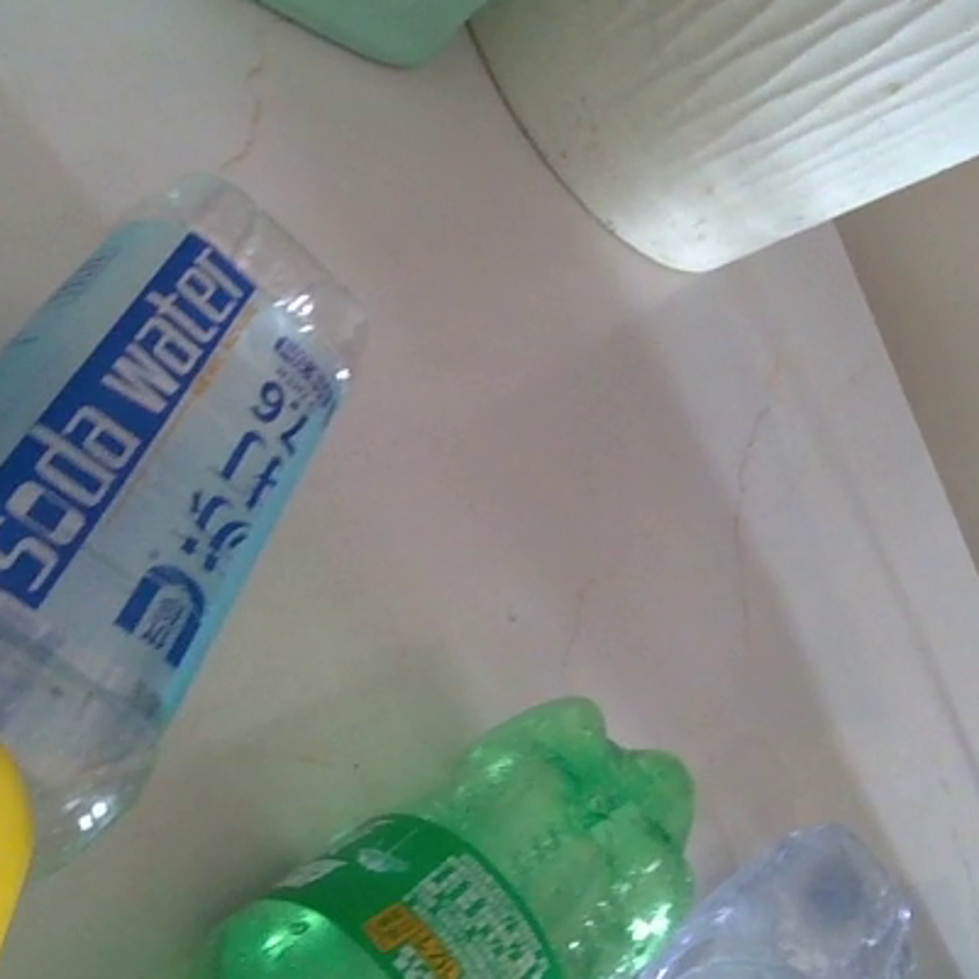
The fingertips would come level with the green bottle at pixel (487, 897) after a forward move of 5.1 centimeters.
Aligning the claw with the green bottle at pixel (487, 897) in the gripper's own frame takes 0.2 centimeters to the left and 8.0 centimeters down.
